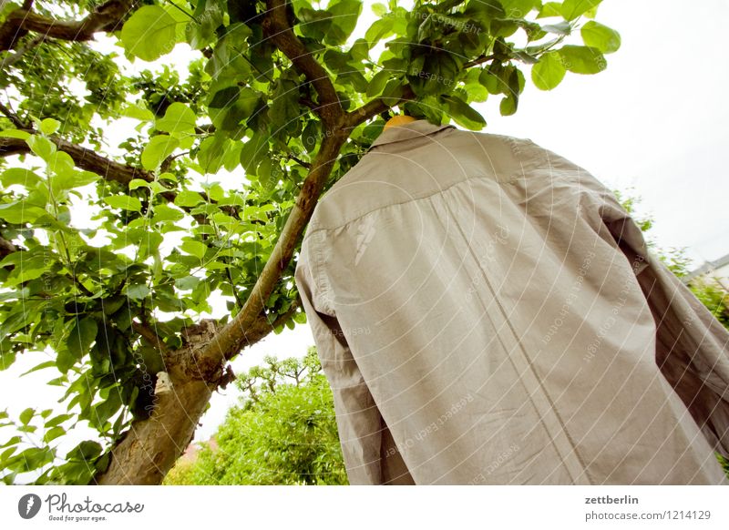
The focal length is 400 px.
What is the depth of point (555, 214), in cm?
71.4
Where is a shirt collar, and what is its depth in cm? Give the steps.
Position in the image: (407, 132)
Edge pixels: (372, 142), (451, 125)
Size in pixels = sqrt((451 - 372)^2 + (142 - 125)^2) = 81 px
Physical size: about 16.5 cm
Depth = focal length * physical size / size in pixels = 400 * 16.5 / 81 = 81.5 cm
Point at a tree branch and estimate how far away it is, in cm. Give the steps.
Position in the image: (271, 270)
Edge pixels: (203, 379), (345, 131)
Size in pixels = sqrt((345 - 203)^2 + (379 - 131)^2) = 286 px
Physical size: about 65.2 cm
Depth = focal length * physical size / size in pixels = 400 * 65.2 / 286 = 91.2 cm
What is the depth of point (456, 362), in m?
0.65
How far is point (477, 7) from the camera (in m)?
0.66
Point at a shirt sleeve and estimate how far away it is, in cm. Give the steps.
Position in the image: (343, 383)
Edge pixels: (302, 249), (374, 484)
Size in pixels = sqrt((374 - 302)^2 + (484 - 249)^2) = 246 px
Physical size: about 44.6 cm
Depth = focal length * physical size / size in pixels = 400 * 44.6 / 246 = 72.5 cm
